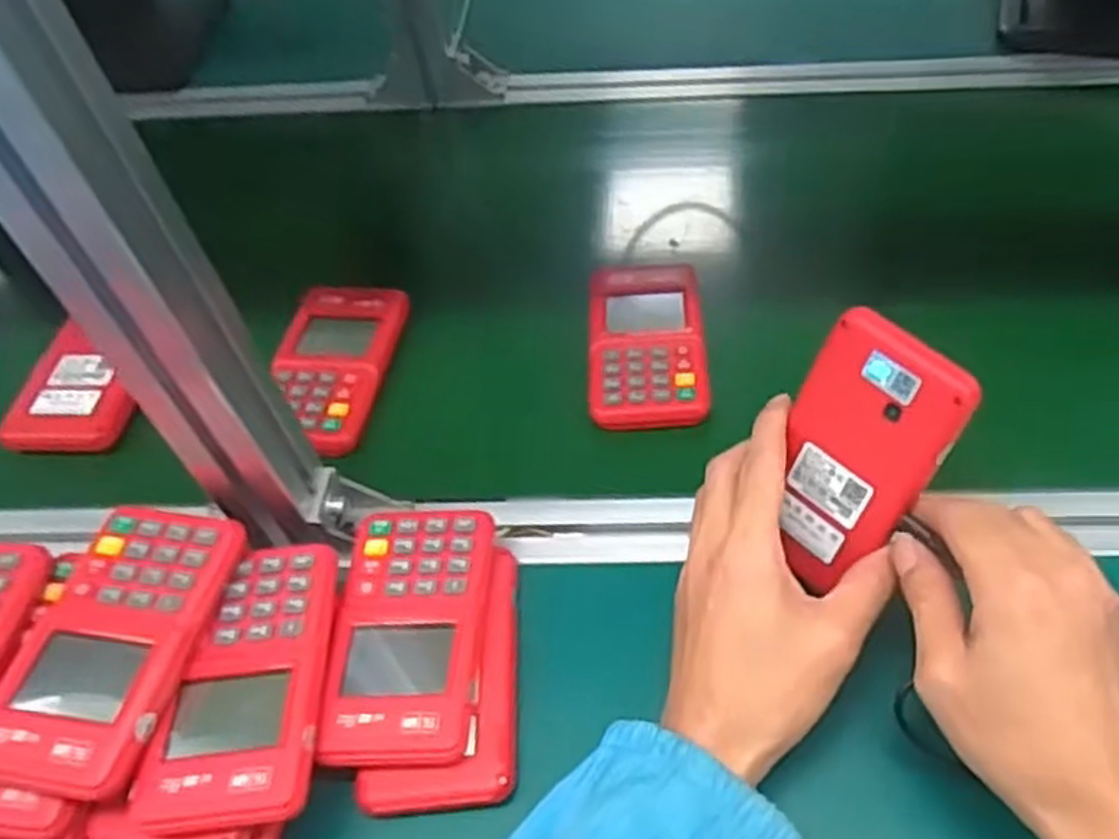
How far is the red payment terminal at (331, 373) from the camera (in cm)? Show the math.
Endpoints: (393, 289), (324, 458)
Actual size ≈ 11.4 cm
Size in the image = √((393 − 324)² + (458 − 289)²) = 183 px
Focal length ≈ 930 px
Distance from the camera = focal length × actual size ÷ size in the image = 930 × 11.4 ÷ 183 = 57.9 cm
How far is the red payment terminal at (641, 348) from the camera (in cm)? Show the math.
Endpoints: (649, 266), (649, 430)
Actual size ≈ 10.2 cm
Size in the image = 430 − 266 = 164 px
Distance from the camera = focal length × actual size ÷ size in the image = 930 × 10.2 ÷ 164 = 57.8 cm
